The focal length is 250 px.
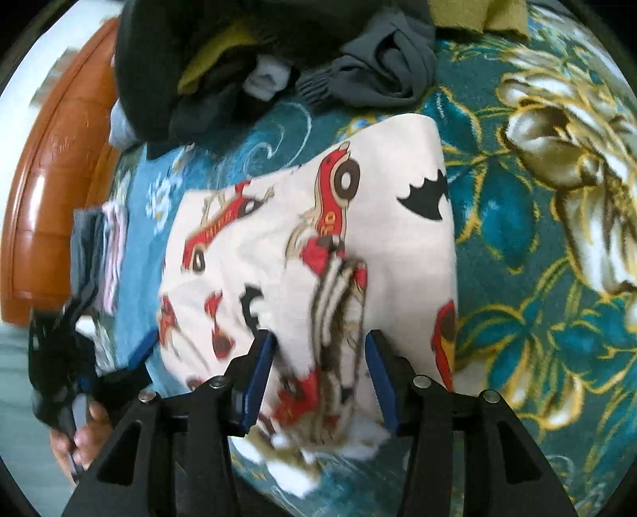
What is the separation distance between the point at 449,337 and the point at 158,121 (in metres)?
0.298

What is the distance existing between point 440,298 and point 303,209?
0.296 ft

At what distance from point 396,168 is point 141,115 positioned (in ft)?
0.806

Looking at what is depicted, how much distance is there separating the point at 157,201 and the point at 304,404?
0.420m

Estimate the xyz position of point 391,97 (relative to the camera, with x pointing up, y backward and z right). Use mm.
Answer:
(113, -123, 47)

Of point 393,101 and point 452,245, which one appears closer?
point 452,245

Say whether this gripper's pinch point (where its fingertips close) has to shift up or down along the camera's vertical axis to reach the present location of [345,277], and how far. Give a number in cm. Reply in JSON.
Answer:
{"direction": "up", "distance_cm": 3.5}

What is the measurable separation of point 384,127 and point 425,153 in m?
0.026

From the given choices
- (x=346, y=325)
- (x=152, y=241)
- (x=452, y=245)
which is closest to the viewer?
(x=452, y=245)

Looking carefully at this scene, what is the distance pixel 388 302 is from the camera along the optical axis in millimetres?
102

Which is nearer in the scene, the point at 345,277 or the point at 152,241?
the point at 345,277

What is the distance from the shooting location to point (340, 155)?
0.123 metres

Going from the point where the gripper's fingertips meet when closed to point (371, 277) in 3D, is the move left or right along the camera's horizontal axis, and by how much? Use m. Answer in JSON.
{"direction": "right", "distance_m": 0.023}

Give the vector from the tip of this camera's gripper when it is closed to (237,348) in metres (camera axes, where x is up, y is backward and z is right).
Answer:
(-0.010, -0.010, -0.050)

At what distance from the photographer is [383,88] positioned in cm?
12.1

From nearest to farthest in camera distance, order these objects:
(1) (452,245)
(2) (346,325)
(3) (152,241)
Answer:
(1) (452,245)
(2) (346,325)
(3) (152,241)

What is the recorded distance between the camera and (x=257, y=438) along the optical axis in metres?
0.172

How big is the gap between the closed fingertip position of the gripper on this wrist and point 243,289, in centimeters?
5.3

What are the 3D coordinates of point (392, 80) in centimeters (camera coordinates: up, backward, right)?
(12.2, -11.4, 4.7)

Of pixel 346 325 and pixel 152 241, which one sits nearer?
pixel 346 325

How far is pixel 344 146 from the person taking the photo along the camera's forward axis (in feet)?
0.396

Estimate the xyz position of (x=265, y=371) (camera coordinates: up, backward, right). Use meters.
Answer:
(-0.042, -0.097, -0.022)

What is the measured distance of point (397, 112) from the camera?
13.0cm

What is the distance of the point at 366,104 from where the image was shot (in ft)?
0.432

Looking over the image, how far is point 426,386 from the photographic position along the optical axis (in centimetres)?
7.0

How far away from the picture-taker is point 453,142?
0.361ft

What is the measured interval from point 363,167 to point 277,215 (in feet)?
0.208
